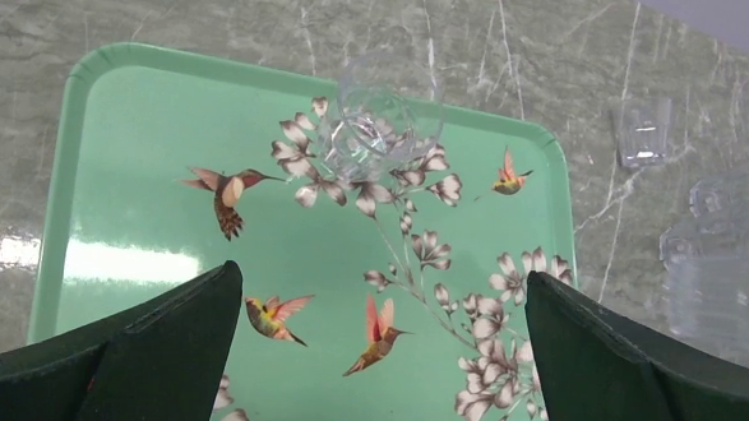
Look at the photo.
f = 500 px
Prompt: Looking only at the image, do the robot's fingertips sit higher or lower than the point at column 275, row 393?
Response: Higher

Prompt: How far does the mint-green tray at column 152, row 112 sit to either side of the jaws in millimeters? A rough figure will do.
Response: Left by 185 mm

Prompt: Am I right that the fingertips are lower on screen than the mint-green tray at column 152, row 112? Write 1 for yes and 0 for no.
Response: 1

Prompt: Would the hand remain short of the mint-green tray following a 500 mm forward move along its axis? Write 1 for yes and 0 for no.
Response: 0

